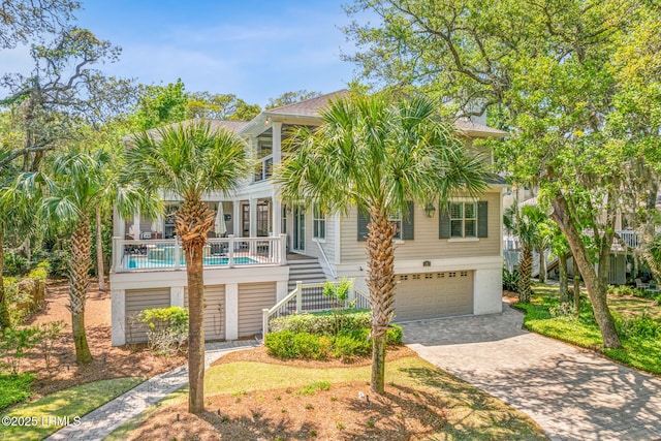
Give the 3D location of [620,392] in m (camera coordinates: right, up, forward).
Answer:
(6.61, -3.93, 8.94)

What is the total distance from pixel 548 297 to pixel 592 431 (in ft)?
41.5

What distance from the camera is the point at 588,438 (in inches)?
276

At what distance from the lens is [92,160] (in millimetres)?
9273

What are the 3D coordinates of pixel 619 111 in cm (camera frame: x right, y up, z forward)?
(694, 263, 941)

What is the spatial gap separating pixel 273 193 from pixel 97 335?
746 cm

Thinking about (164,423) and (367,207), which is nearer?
(164,423)

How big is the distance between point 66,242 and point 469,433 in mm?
22286

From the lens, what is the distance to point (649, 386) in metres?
9.28

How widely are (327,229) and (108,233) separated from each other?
1456 cm

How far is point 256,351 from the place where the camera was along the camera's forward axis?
35.9 ft

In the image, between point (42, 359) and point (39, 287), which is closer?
point (42, 359)

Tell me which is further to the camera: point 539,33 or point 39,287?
point 39,287

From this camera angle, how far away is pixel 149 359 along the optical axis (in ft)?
35.1

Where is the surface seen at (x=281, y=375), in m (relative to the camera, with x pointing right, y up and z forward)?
(-1.16, -3.67, 9.28)

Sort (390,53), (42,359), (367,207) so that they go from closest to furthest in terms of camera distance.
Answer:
1. (367,207)
2. (42,359)
3. (390,53)

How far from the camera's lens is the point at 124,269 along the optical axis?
1201 cm

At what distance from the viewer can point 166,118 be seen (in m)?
30.6

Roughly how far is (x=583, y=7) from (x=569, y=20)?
1.97ft

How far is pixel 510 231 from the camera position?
20.0 meters

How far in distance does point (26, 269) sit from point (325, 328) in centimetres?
1702

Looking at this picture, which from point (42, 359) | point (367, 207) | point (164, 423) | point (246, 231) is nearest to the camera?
point (164, 423)

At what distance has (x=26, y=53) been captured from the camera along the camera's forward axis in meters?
12.9
